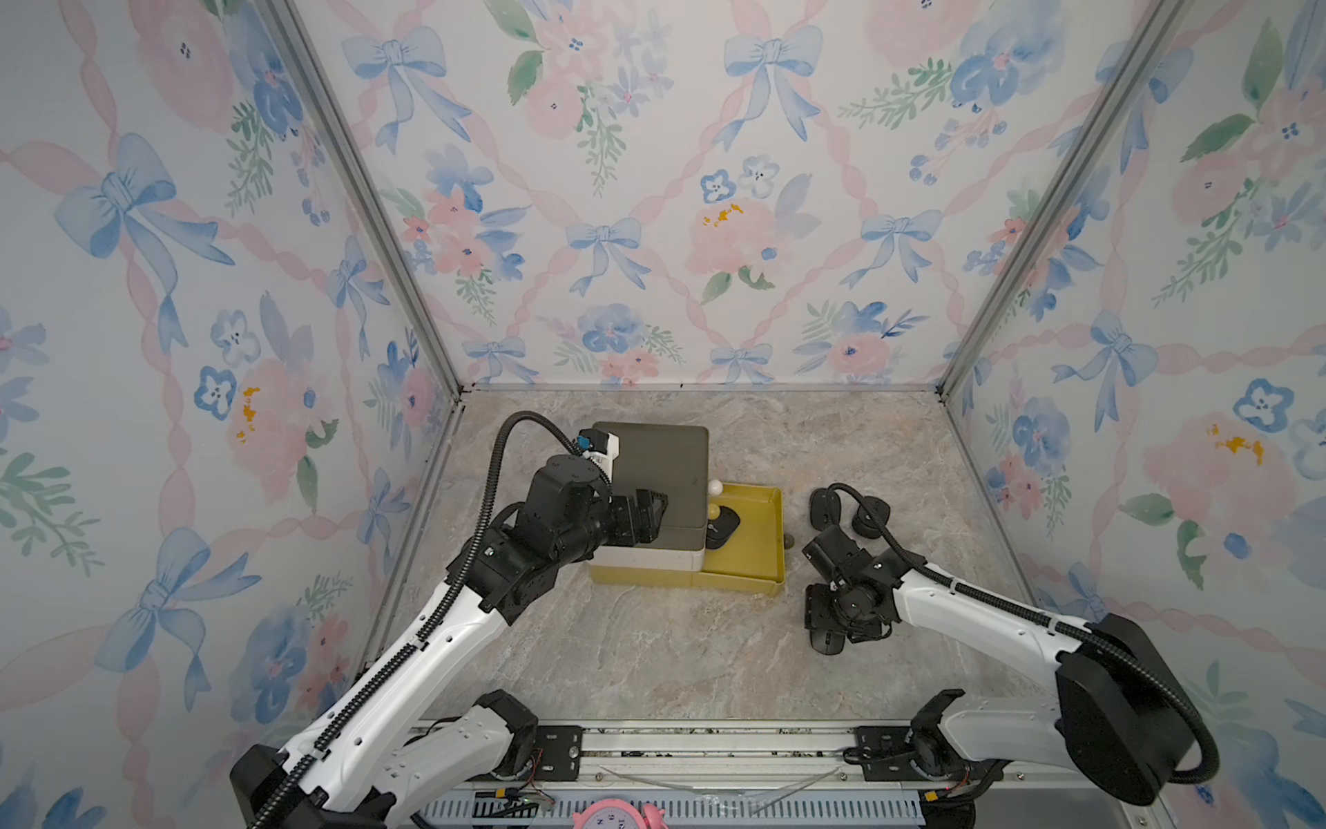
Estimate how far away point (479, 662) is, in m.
0.839
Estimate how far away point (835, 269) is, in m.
1.040
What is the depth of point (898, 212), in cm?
95.3
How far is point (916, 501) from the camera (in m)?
1.038
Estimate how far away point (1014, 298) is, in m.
1.037
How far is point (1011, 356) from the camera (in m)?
1.054
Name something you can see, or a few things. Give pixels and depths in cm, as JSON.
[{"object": "aluminium base rail", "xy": [657, 760], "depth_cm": 76.3}]
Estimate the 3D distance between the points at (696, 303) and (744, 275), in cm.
11.6
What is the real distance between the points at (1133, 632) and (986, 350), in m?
0.830
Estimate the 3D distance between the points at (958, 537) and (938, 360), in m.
0.444
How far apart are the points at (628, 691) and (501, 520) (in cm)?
42.9
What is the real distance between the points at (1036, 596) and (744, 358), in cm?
75.0
